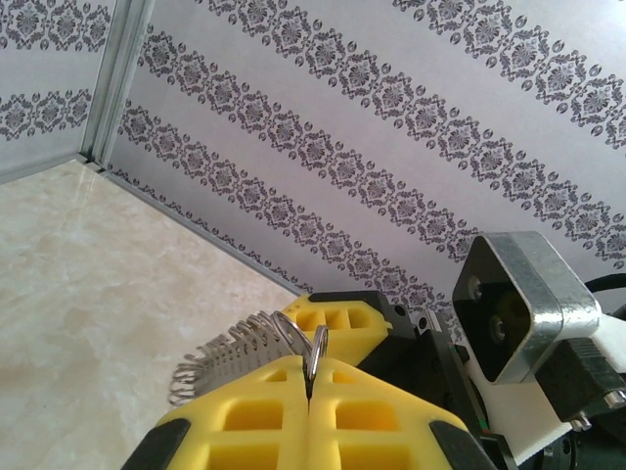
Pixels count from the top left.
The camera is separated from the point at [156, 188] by 73 cm.
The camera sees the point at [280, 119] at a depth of 63 cm.
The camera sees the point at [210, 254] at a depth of 63 cm.
